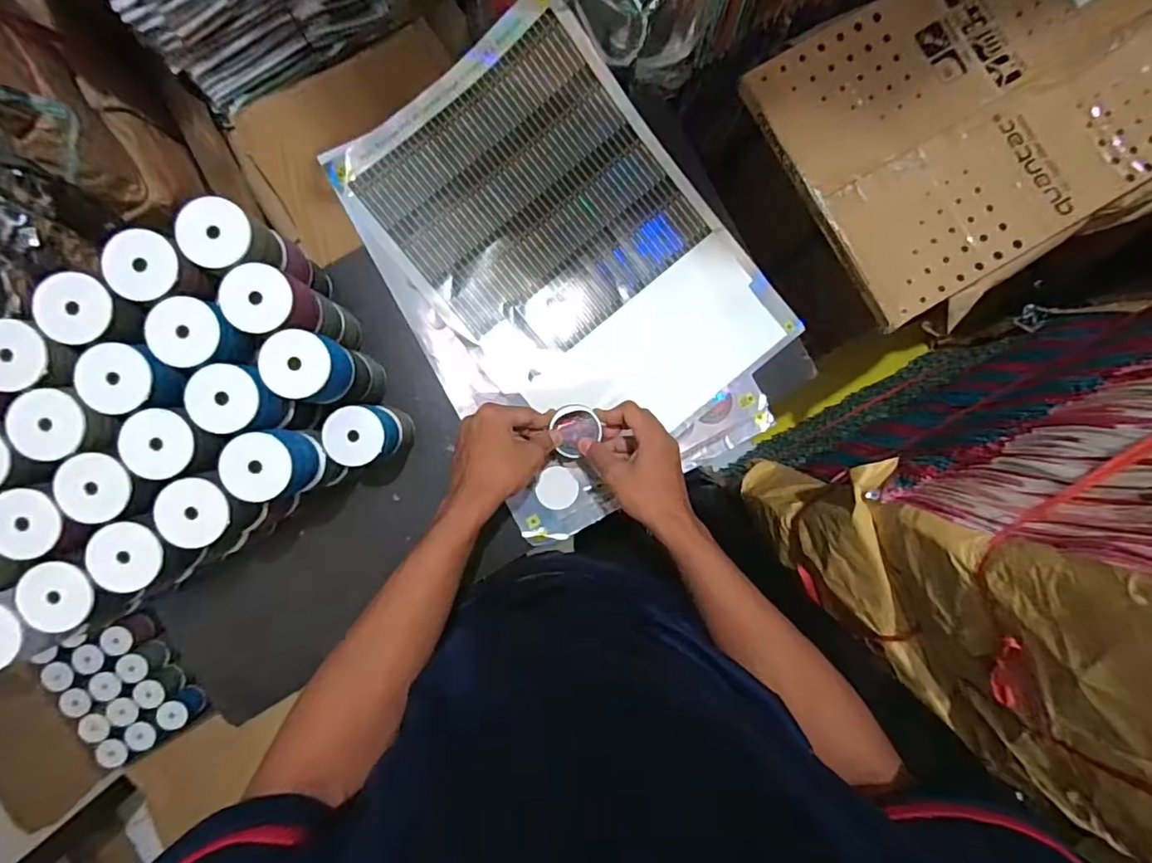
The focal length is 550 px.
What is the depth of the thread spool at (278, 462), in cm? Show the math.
Opposite edges: (217, 470), (326, 461)
True span ≈ 9.4 cm
Span in pixels = √((326 − 217)² + (470 − 461)²) = 109 px
Depth = focal length × true span / span in pixels = 550 × 9.4 / 109 = 47.4 cm
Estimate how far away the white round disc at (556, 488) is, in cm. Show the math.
Opposite edges: (533, 488), (579, 488)
True span ≈ 5.4 cm
Span in pixels = 579 − 533 = 46 px
Depth = focal length × true span / span in pixels = 550 × 5.4 / 46 = 64.6 cm
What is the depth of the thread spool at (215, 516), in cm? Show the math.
Opposite edges: (153, 526), (263, 506)
True span ≈ 9.5 cm
Span in pixels = √((263 − 153)² + (526 − 506)²) = 112 px
Depth = focal length × true span / span in pixels = 550 × 9.5 / 112 = 46.7 cm
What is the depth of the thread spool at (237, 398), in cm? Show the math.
Opposite edges: (183, 405), (292, 405)
True span ≈ 9.2 cm
Span in pixels = 292 − 183 = 109 px
Depth = focal length × true span / span in pixels = 550 × 9.2 / 109 = 46.4 cm
